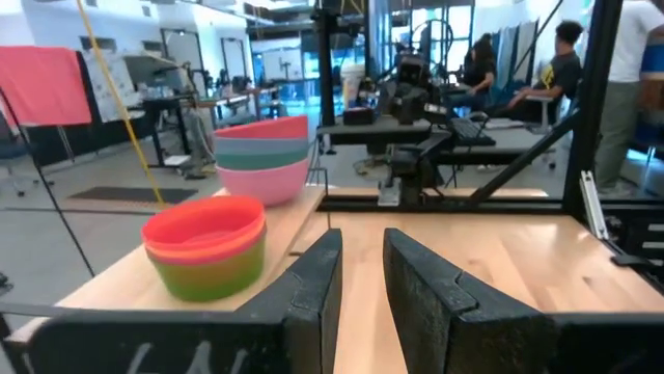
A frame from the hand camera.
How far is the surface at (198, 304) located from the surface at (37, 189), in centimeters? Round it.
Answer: ~489 centimeters
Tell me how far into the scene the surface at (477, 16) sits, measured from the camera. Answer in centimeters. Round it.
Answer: ~424 centimeters
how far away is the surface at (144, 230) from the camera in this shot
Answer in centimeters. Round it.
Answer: ~33 centimeters
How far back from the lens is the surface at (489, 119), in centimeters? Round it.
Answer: ~150 centimeters
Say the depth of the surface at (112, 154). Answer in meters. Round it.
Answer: ~5.31 meters
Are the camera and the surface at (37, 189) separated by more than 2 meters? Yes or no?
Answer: yes
